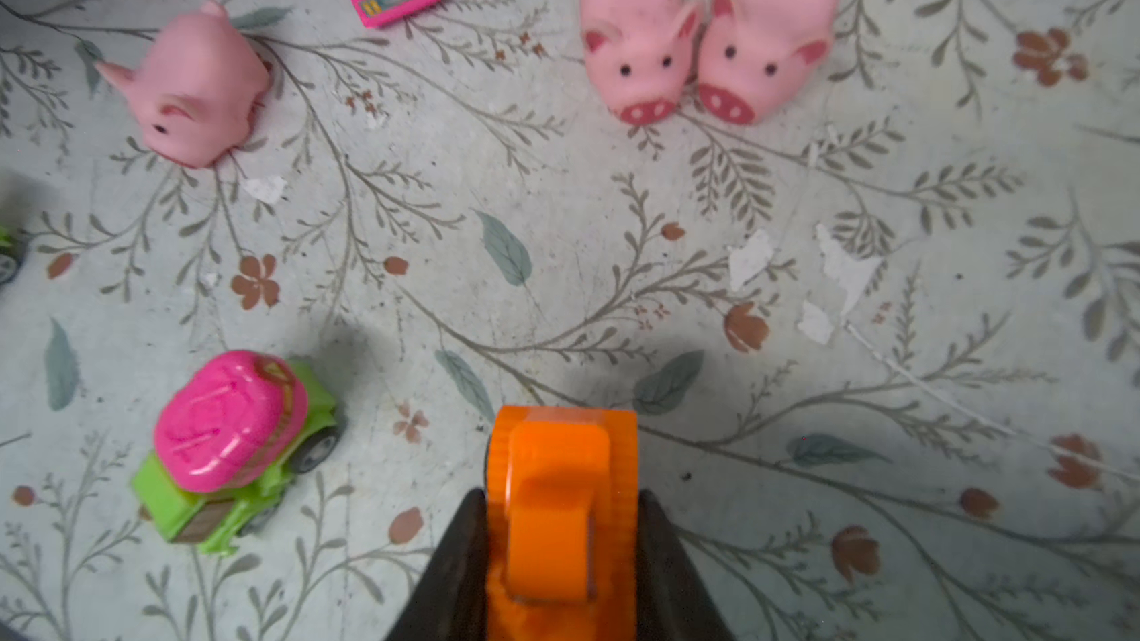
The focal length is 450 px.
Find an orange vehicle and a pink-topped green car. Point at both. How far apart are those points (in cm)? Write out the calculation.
Orange vehicle: at (561, 574), depth ≈ 6.8 cm
Pink-topped green car: at (248, 428), depth ≈ 10.6 cm
Difference across the image ≈ 7.4 cm
Depth difference = 10.6 - 6.8 = 3.8 cm
Straight-line distance = √(difference across the image² + depth difference²) = √(7.4² + 3.8²) = 8.3 cm
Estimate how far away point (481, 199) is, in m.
0.144
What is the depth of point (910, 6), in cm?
13.9
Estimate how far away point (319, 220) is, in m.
0.150
